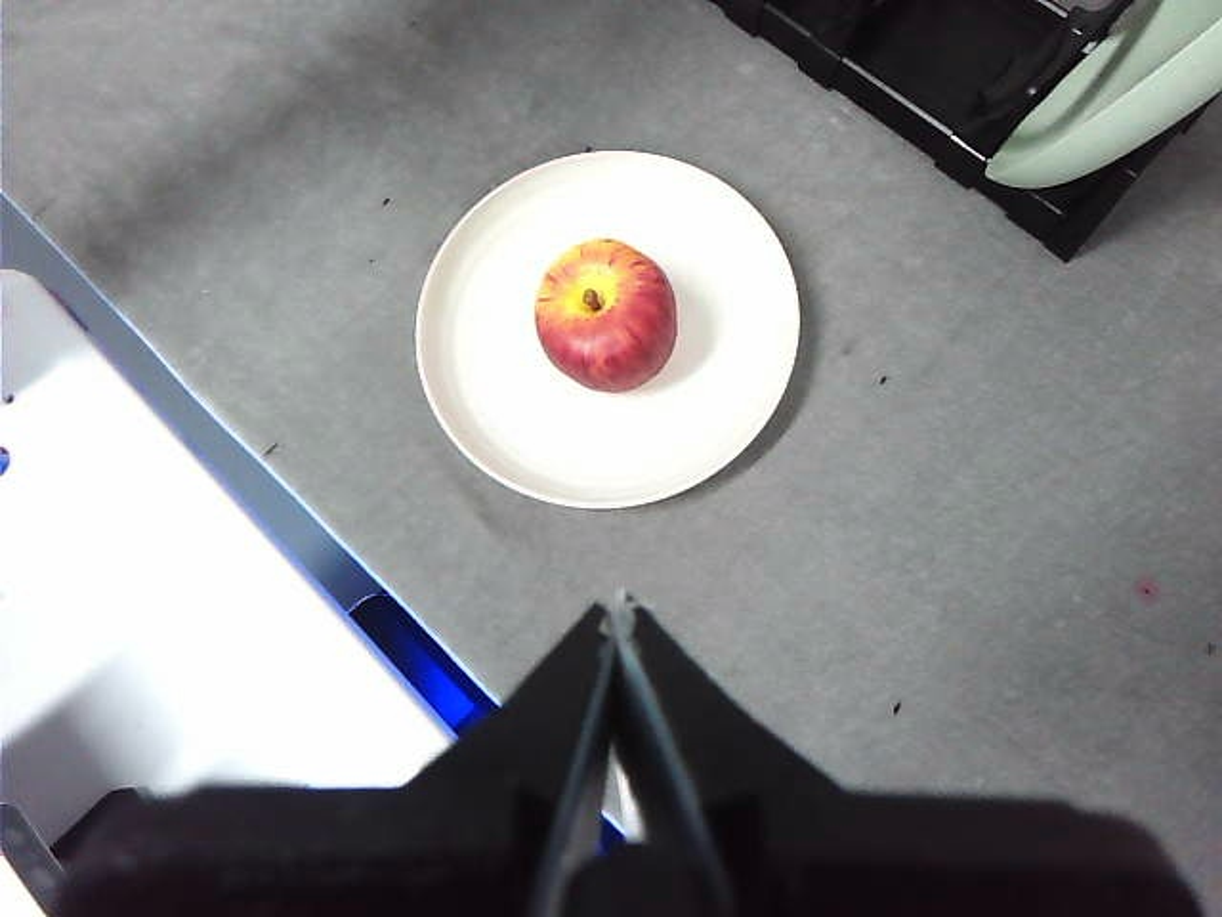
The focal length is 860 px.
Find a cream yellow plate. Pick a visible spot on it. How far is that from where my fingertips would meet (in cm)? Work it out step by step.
Where the fingertips would meet: pixel (625, 621), depth: about 13.4 cm
Cream yellow plate: pixel (499, 383), depth: about 46.2 cm
Ahead = object depth - fingertip depth = 46.2 - 13.4 = 32.8 cm
Right of the fingertips: about -6.8 cm
Down from the fingertips: about -6.5 cm
Total distance = sqrt(ahead^2 + right^2 + down^2) = sqrt(32.8^2 + (-6.8)^2 + (-6.5)^2) = 34.1 cm
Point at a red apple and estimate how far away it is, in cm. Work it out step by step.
Pixel: (606, 316)
Opposite edges: (606, 239), (606, 392)
Size in pixels = 392 - 239 = 153 px
Real size: about 7.4 cm
Depth = focal length * real size / size in pixels = 860 * 7.4 / 153 = 41.6 cm
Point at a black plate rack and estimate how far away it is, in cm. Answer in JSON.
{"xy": [917, 79], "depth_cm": 49.1}
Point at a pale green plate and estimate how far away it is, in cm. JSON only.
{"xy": [1108, 98], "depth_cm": 33.4}
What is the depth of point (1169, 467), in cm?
42.7
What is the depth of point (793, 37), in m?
0.492
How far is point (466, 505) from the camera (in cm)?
45.0
